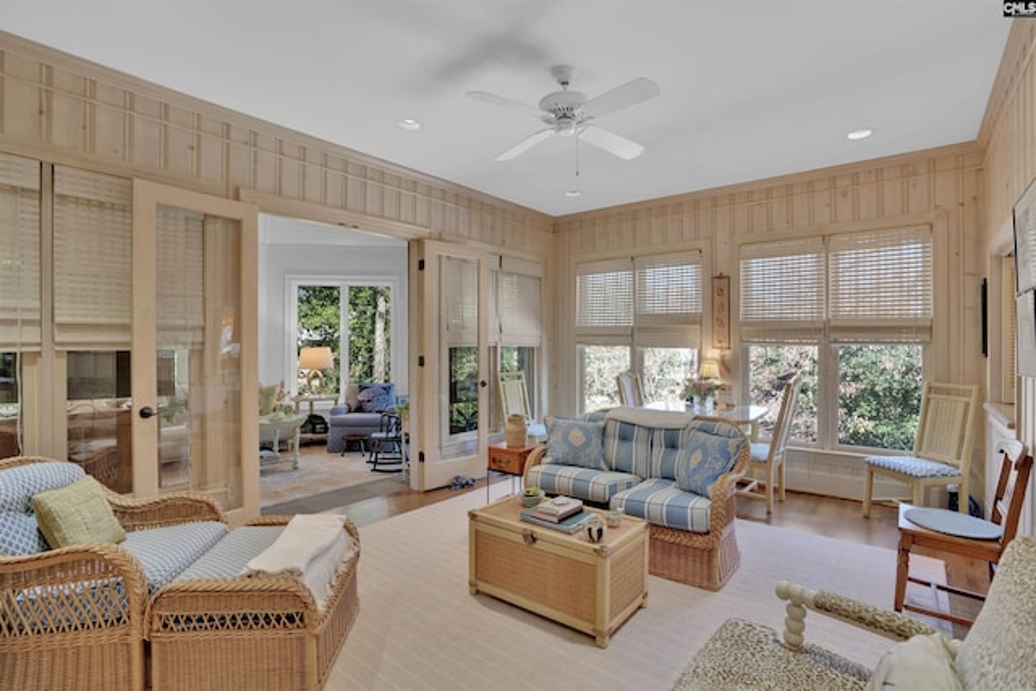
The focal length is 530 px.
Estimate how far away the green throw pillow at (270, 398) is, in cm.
630.1
